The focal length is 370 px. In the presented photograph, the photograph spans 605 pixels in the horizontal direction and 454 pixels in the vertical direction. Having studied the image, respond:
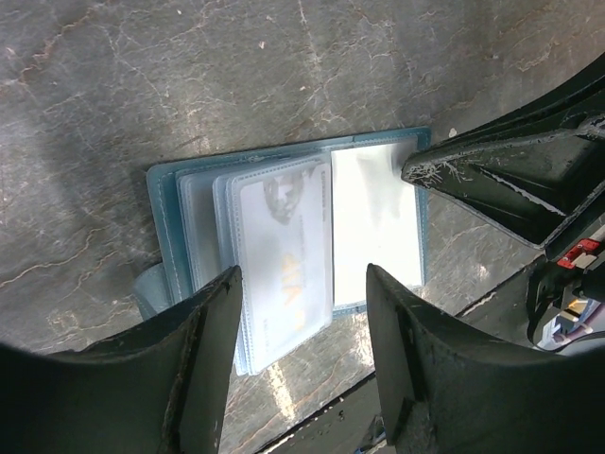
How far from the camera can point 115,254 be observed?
14.8 centimetres

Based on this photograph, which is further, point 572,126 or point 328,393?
point 328,393

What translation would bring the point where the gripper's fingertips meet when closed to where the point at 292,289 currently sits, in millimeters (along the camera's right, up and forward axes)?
(-5, -10, 27)

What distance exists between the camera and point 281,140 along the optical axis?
17.1 centimetres

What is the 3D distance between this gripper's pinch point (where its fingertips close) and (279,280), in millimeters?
23

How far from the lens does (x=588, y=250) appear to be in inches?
6.74

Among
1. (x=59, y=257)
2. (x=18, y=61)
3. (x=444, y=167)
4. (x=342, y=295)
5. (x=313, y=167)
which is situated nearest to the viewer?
(x=18, y=61)

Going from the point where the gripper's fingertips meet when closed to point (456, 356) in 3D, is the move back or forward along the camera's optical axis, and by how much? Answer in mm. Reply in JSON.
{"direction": "back", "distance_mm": 87}

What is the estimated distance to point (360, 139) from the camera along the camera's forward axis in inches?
7.65

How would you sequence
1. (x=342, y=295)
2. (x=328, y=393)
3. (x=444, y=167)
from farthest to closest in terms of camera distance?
(x=328, y=393), (x=342, y=295), (x=444, y=167)

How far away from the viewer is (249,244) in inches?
5.89

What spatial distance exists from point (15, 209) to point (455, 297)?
27.9 cm

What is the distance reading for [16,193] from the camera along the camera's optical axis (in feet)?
0.409

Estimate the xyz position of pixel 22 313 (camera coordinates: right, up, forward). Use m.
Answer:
(-0.106, -0.032, 0.136)

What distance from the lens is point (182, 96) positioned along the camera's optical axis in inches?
5.64

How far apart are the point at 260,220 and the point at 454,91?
15.1 cm

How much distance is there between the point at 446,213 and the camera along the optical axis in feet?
0.830

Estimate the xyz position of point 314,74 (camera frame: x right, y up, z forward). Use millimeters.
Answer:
(3, 71, 170)

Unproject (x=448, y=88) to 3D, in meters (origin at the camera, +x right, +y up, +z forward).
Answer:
(0.083, 0.083, 0.218)

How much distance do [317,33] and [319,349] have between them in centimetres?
17.3

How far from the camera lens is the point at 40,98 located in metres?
0.121

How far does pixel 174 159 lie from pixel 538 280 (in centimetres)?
34.6

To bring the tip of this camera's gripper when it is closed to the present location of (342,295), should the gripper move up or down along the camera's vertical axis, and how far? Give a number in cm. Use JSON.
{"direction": "down", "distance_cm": 1.9}

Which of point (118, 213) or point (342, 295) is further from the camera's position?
point (342, 295)

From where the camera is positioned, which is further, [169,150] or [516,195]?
[516,195]

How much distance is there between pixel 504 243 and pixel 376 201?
0.161 meters

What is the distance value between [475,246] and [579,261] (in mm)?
110
